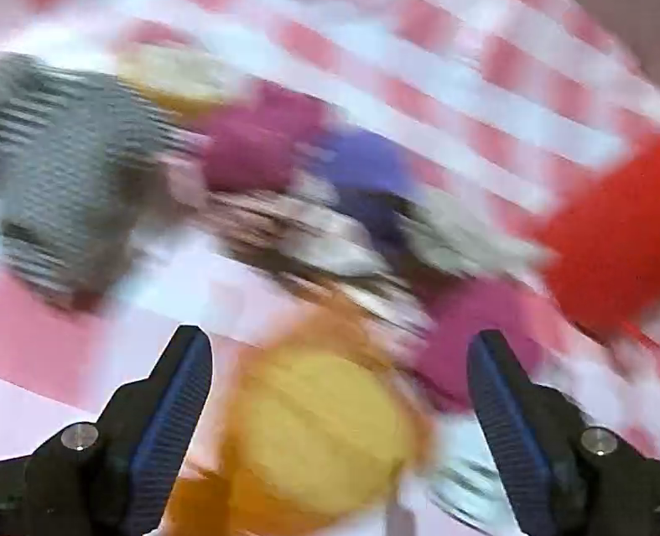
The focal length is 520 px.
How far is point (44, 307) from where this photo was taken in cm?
19.5

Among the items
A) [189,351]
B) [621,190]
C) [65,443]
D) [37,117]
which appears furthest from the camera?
[621,190]

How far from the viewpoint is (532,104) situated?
565 millimetres

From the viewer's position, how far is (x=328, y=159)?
11.23 inches

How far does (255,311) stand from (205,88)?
13.4 centimetres

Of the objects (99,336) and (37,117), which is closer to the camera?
(37,117)

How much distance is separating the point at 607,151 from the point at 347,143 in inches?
18.08

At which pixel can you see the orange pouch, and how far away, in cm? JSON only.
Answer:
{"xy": [317, 434], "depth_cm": 21.3}

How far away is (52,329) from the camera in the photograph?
193mm

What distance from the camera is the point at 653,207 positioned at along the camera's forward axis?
33.7cm

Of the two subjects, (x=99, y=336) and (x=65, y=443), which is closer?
(x=65, y=443)

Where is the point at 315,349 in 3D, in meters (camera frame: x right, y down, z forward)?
(-0.007, 0.038, 0.240)

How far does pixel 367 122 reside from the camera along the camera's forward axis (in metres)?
0.417

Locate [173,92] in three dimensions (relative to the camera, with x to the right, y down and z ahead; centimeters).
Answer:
(-9.0, -9.7, 27.1)

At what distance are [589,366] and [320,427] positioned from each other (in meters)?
0.283

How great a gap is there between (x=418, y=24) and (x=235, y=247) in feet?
1.250

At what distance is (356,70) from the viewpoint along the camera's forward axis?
0.458 metres

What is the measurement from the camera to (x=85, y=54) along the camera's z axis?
0.280 meters
